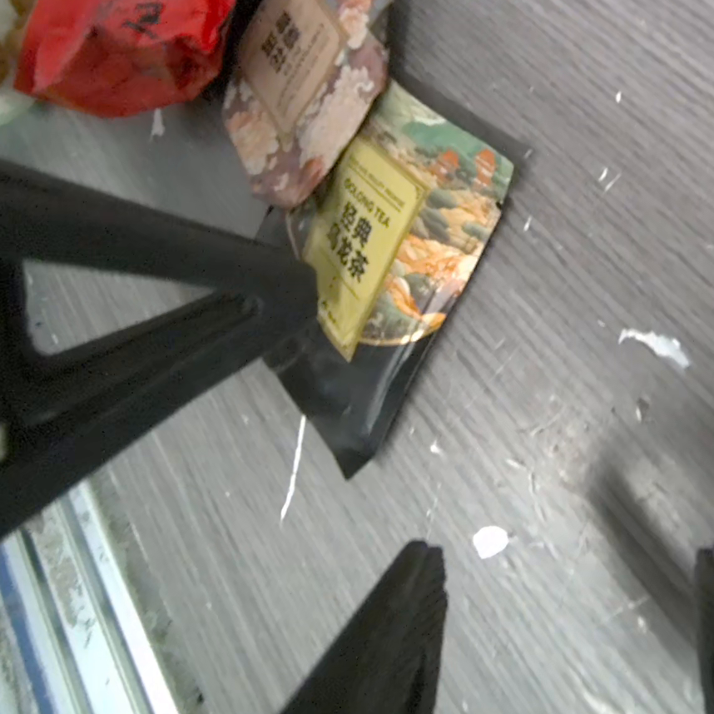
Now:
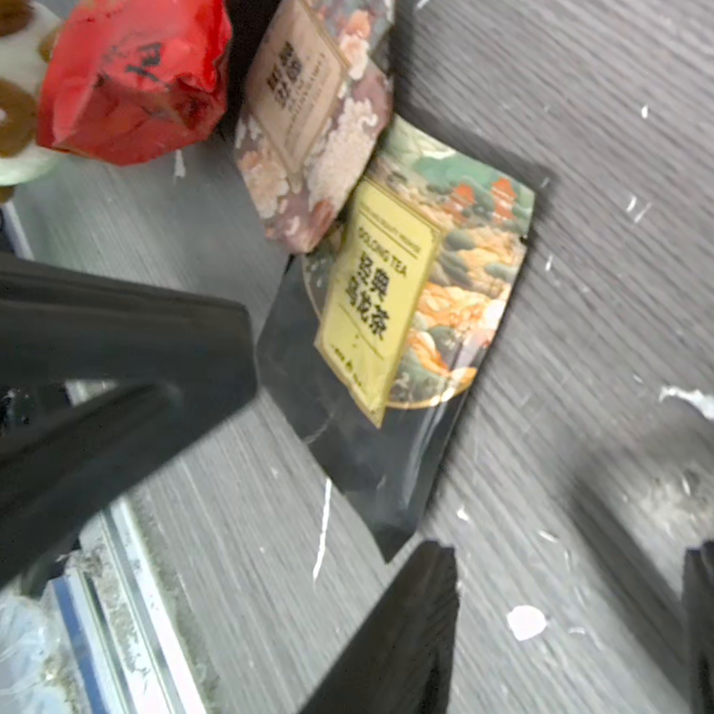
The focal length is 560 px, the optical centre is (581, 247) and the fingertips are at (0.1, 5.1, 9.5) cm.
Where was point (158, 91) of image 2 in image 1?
[154, 48]
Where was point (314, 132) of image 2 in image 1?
[308, 95]
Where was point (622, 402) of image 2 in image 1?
[586, 344]
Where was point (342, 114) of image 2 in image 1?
[338, 79]
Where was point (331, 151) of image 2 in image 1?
[325, 113]
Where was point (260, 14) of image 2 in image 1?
out of view
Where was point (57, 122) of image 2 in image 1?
[40, 70]
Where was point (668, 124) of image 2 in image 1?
[638, 108]
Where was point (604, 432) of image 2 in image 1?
[570, 370]
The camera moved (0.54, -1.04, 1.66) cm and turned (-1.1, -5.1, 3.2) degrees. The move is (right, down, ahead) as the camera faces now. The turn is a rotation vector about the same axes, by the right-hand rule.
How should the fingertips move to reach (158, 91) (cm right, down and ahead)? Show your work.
Match in image 1: (154, 48)
Lens distortion: small
Corrected for the turn = (154, 48) rotated by (1.1, 5.1, -3.2) degrees = (216, 70)
Disparity in x = 216 - 158 = 58 px
Pixels from centre = 216 - 581 = -365 px
Depth = (focal length · move right - pixels from centre · move ahead) / disparity = (560 · 0.54 - (-365) · 1.66) / 58 = (302.4 - (-605.9)) / 58 = 908.3 / 58 = 15.7 cm
Right of the camera ≈ -11.8 cm
Down from the camera ≈ -4.1 cm
From the fingertips = (right, down, depth) - fingertips = (-11.8, -4.1, 15.7) - (0.1, 5.1, 9.5) = (-11.9, -9.2, 6.2) cm
Is that point where the fingertips would close? no
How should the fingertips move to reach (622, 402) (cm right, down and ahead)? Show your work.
Match in image 1: (586, 344)
Lens distortion: small
Corrected for the turn = (586, 344) rotated by (1.1, 5.1, -3.2) degrees = (641, 332)
Disparity in y = 332 - 402 = -70 px
Pixels from centre = 332 - 247 = 85 px
Depth = (focal length · move down - pixels from centre · move ahead) / disparity = (560 · (-1.04) - 85 · 1.66) / (-70) = (-582.4 - 141.1) / (-70) = -723.5 / (-70) = 10.3 cm
Right of the camera ≈ 0.8 cm
Down from the camera ≈ 2.7 cm
From the fingertips = (right, down, depth) - fingertips = (0.8, 2.7, 10.3) - (0.1, 5.1, 9.5) = (0.7, -2.4, 0.8) cm
Is that point where the fingertips would close? no
